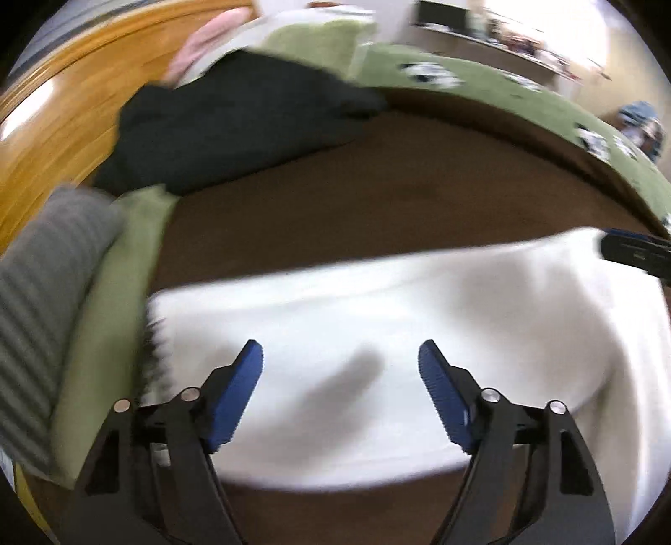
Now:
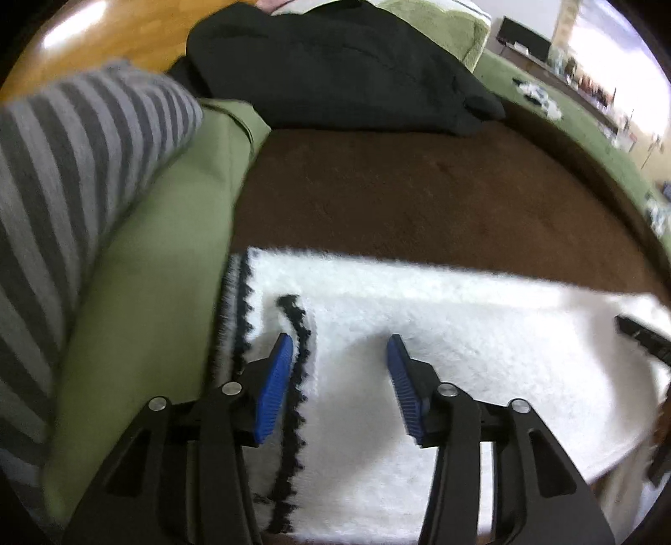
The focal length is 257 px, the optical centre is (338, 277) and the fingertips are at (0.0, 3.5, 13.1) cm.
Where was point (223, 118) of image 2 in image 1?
[140, 206]
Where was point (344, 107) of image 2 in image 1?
[228, 161]
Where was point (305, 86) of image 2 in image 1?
[198, 153]
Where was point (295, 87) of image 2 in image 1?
[191, 156]
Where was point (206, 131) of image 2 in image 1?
[127, 221]
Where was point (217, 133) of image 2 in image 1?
[137, 220]
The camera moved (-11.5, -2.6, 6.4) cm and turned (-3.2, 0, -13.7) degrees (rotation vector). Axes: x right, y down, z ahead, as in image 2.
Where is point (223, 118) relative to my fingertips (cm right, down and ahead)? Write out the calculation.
In image 1: (140, 206)
Lens distortion: too large to triangulate
Estimated depth ~ 15.4 cm
Right of the camera ~ -8.8 cm
Down from the camera ~ -12.1 cm
Offset = (right, down, depth) - fingertips = (-8.8, -12.1, 15.4) - (0.0, 3.5, 13.1) = (-8.8, -15.6, 2.3) cm
Would closing now pinch that exact spot? no
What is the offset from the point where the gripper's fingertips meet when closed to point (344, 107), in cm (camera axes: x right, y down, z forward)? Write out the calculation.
In image 1: (228, 161)
Lens distortion: too large to triangulate
Estimated depth ~ 23.2 cm
Right of the camera ~ 0.7 cm
Down from the camera ~ -18.2 cm
Offset = (right, down, depth) - fingertips = (0.7, -18.2, 23.2) - (0.0, 3.5, 13.1) = (0.7, -21.7, 10.1) cm
Would closing now pinch that exact spot? no
